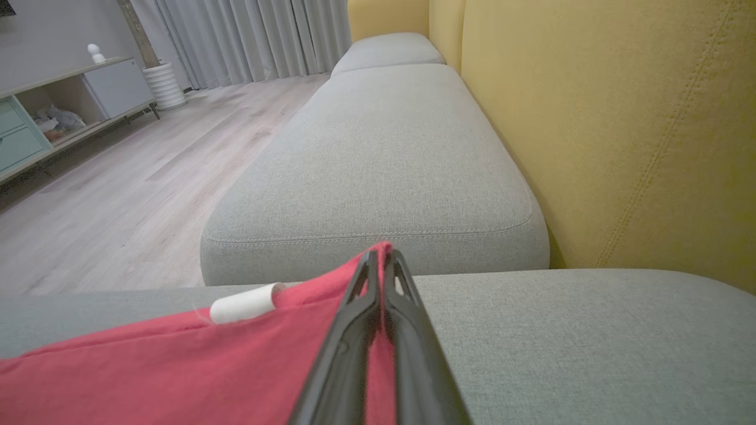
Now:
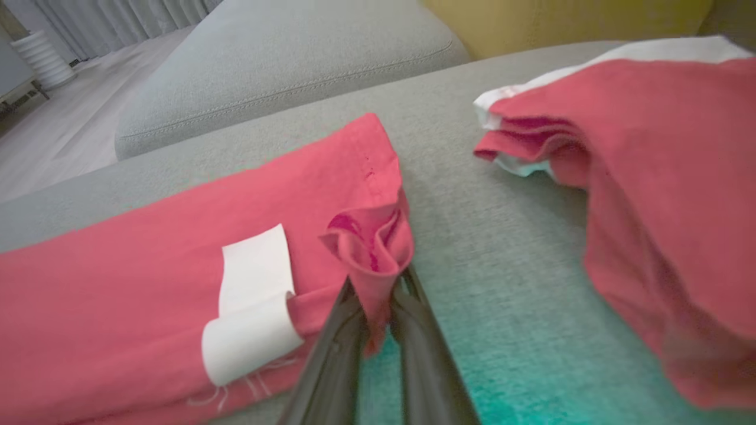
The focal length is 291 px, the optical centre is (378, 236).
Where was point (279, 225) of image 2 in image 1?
out of view
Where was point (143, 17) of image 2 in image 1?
[253, 64]
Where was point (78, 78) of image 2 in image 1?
[187, 105]
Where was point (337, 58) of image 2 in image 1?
[415, 215]
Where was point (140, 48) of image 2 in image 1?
[244, 89]
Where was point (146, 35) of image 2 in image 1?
[252, 79]
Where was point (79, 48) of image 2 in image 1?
[195, 79]
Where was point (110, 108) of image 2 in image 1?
[206, 143]
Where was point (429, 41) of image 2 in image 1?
[508, 214]
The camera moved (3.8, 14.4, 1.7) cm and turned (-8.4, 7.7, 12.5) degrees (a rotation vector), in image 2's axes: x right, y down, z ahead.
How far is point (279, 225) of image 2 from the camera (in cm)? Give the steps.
Same point in image 1: out of view, so can't triangulate
Estimated depth ≈ 12.7 cm
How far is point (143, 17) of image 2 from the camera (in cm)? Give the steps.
Same point in image 1: (253, 64)
Lens distortion: too large to triangulate
Estimated depth ≈ 253.2 cm
